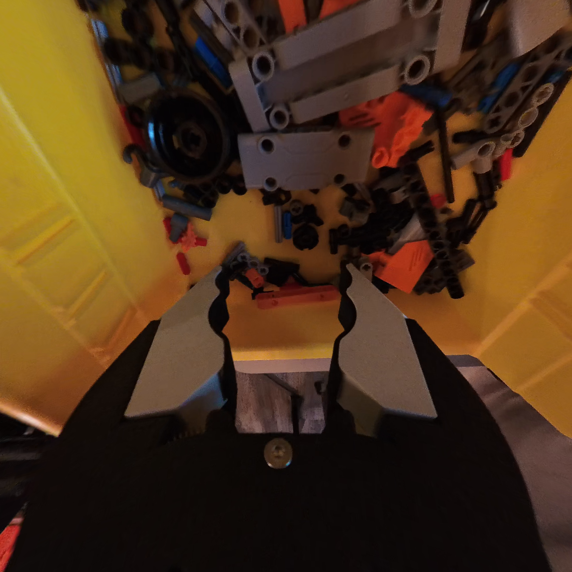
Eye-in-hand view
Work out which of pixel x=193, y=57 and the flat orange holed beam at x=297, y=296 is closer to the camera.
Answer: Pixel x=193, y=57.
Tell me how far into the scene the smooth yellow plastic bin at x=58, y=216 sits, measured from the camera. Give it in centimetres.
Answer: About 7.7 cm.
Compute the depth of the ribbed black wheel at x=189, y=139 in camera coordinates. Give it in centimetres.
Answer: About 9.8 cm.
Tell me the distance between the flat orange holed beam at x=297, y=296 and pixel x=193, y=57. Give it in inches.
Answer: About 4.9 in.
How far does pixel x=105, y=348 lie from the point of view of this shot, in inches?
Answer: About 3.8 in.
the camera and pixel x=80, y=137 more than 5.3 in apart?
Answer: No.
